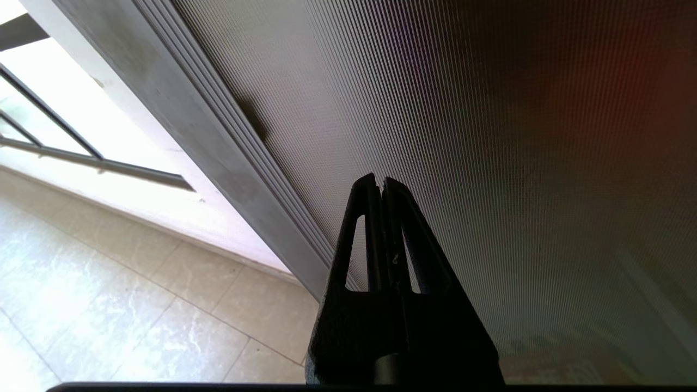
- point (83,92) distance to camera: 1.36 m
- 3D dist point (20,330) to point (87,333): 0.57 m
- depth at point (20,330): 2.04 m
